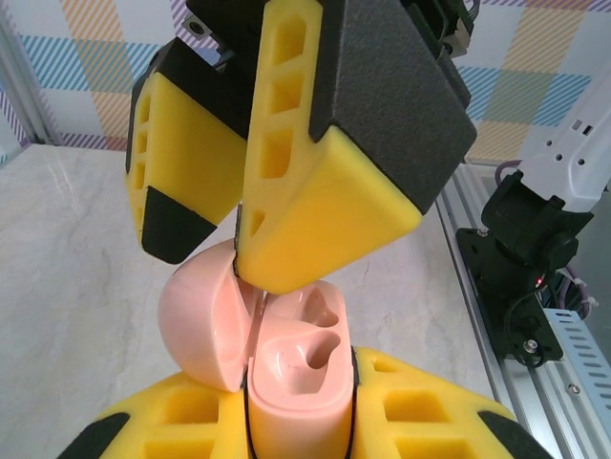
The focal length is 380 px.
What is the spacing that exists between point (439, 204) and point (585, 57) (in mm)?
317

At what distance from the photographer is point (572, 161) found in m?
0.325

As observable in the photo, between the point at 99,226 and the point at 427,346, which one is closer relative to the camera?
the point at 427,346

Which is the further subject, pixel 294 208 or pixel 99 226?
pixel 99 226

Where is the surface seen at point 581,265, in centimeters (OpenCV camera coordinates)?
(37.9, 4.6, 49.9)

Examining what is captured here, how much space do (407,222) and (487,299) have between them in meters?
0.418

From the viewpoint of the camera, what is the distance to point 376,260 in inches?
19.36

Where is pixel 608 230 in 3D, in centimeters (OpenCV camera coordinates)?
(45.9, 0.0, 55.2)

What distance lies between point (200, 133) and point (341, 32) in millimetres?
83

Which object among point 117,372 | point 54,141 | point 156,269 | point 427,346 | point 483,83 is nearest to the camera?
point 117,372

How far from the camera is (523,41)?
0.566 meters

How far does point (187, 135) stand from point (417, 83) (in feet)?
0.273

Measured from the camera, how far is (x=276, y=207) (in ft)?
0.240

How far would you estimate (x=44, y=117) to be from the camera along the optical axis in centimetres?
70.2

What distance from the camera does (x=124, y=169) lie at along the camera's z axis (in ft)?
2.036

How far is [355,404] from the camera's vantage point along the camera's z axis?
6.6cm

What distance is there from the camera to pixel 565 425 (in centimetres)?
34.1

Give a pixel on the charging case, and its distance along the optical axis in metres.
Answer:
(297,378), 0.069 metres
